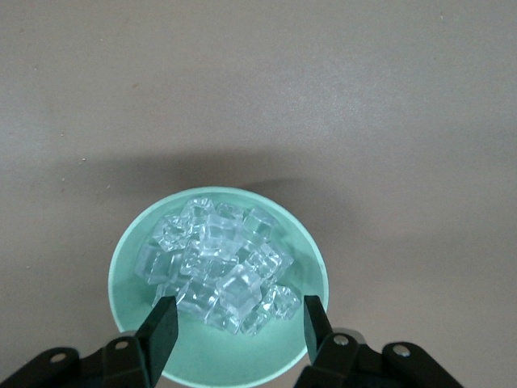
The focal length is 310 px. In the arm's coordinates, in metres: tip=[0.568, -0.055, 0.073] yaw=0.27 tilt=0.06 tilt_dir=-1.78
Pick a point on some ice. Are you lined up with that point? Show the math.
Ice: pixel (219, 262)
Spot straight below the gripper: (246, 266)
Offset right in the image ≈ -0.020 m
Offset up in the image ≈ 0.003 m
Image right, in the arm's axes = (cos(yaw), sin(yaw)) = (cos(0.27), sin(0.27)) = (0.964, 0.267)
Image up, in the arm's axes = (-sin(yaw), cos(yaw)) = (-0.267, 0.964)
Move = offset right · image right + offset up · image up = -0.020 · (0.964, 0.267) + 0.003 · (-0.267, 0.964) = (-0.020, -0.002) m
Target = tip + move = (0.568, -0.055) + (-0.020, -0.002) = (0.548, -0.057) m
Distance to move = √((-0.020)² + (-0.002)²) = 0.02010 m
Lined up (within 0.02 m)? 0.02010 ≥ 0.02, so no
